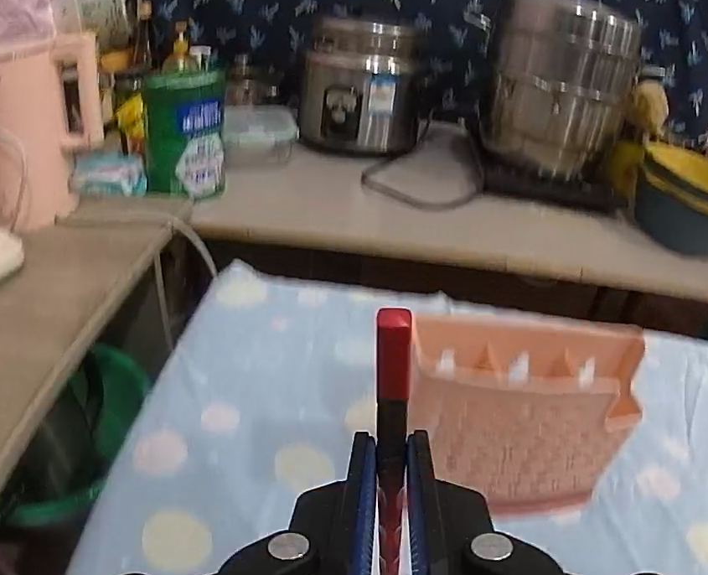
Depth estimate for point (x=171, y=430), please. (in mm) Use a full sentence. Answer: The depth at point (x=171, y=430) is 406 mm.
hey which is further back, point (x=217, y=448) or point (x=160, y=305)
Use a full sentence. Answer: Between point (x=217, y=448) and point (x=160, y=305), the greater distance from the camera belongs to point (x=160, y=305).
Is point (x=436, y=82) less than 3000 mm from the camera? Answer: yes
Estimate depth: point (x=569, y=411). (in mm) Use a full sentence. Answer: The depth of point (x=569, y=411) is 308 mm.
